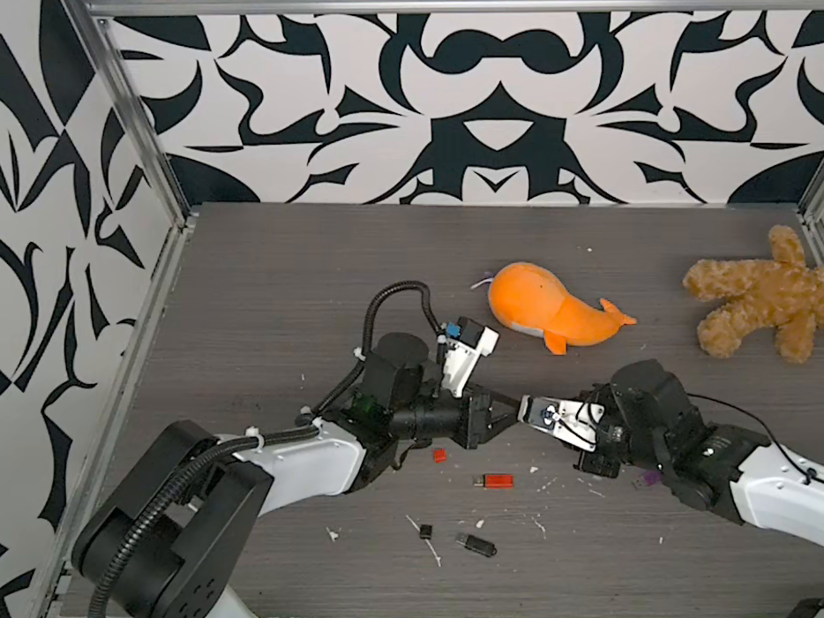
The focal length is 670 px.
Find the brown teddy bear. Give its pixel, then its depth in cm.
(799, 299), 101.7 cm
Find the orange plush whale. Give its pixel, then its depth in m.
(528, 296), 1.021 m
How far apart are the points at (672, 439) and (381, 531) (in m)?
0.416
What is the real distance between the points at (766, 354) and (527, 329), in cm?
37.2
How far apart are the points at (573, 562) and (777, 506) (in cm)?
35.5
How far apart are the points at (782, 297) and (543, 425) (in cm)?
52.0
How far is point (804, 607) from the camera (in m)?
0.696
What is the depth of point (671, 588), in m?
0.827
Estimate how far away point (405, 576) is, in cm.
83.7
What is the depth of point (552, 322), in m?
1.001
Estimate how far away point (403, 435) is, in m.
0.754
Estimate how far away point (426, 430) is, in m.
0.759
